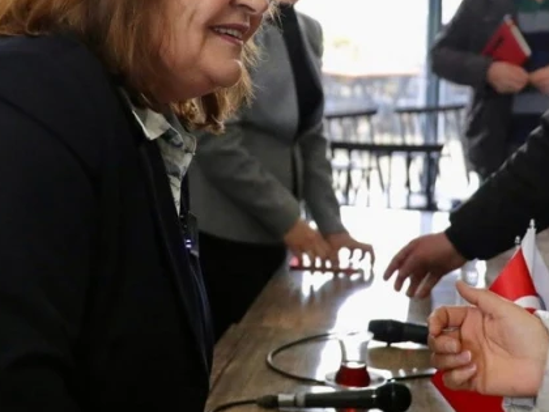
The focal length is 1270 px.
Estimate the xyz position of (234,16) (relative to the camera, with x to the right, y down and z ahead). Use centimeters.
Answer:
(-5, -23, 157)

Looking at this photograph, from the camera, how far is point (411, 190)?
25.2 ft

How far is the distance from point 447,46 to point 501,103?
0.40 meters

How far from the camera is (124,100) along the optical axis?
145 cm

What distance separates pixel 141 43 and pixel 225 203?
1.81 meters

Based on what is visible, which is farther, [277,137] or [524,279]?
[277,137]

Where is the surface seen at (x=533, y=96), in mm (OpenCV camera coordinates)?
(1068, -451, 5161)

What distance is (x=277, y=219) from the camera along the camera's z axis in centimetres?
320

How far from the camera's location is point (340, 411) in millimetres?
1954

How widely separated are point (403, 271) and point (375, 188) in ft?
17.2

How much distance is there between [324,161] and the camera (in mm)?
3525

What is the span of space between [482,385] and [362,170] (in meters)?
5.63

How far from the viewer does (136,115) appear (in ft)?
4.90

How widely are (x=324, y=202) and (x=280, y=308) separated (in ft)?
2.43

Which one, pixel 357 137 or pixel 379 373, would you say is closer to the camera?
pixel 379 373

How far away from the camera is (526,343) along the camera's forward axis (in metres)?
1.50

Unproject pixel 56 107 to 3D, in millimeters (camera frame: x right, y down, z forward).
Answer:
(-220, -100, 1308)

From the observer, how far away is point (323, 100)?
3.47 meters

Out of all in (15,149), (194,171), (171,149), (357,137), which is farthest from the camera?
(357,137)

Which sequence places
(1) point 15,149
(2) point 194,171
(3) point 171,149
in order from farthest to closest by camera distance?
(2) point 194,171 → (3) point 171,149 → (1) point 15,149

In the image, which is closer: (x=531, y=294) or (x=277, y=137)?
(x=531, y=294)

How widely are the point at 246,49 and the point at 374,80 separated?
21.8 feet

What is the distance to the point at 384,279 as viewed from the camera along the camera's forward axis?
2700mm
